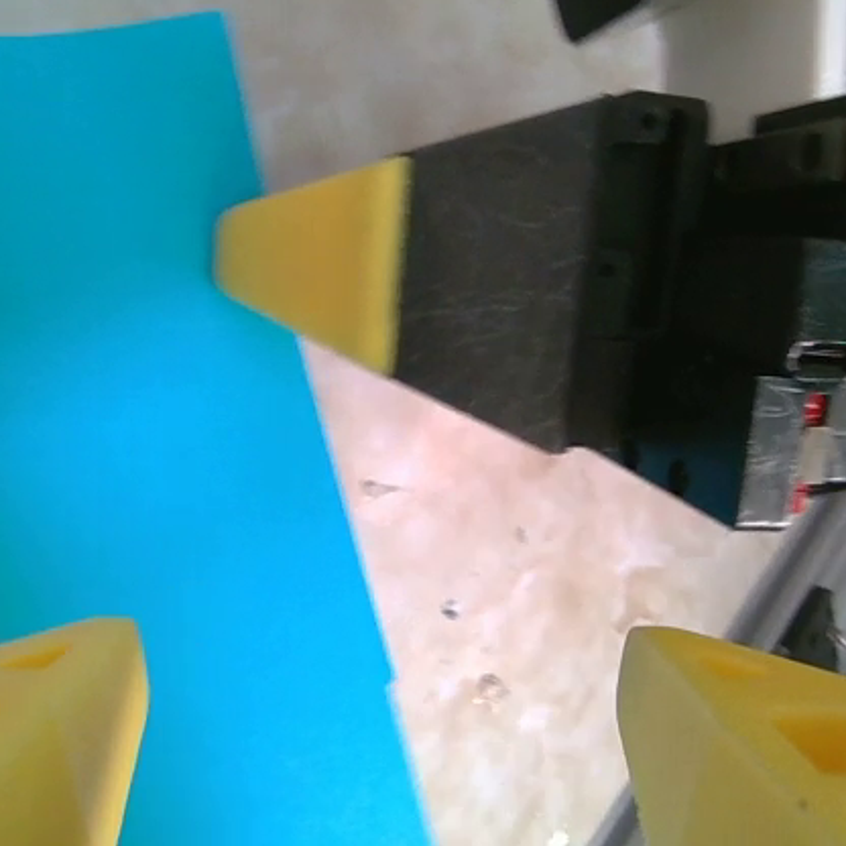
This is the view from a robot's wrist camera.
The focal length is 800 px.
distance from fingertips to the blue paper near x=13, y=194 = 12.0 cm.
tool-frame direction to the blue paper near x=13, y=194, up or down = Up.
